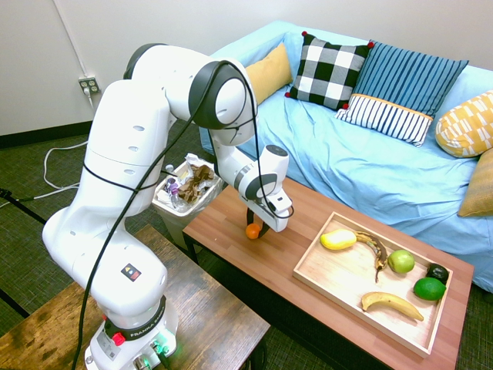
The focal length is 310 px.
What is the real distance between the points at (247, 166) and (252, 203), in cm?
21.5
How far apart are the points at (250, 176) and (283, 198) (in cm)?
17.3
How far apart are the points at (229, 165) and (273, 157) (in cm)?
12.5
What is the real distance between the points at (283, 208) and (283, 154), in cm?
17.0
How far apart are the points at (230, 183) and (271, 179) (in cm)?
11.9
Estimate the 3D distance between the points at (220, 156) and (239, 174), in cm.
7.3
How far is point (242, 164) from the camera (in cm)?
86.5
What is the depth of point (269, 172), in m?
0.856
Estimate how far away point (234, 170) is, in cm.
86.4
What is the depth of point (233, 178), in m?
0.865
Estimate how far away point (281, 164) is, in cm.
87.7
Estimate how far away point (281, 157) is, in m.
0.869
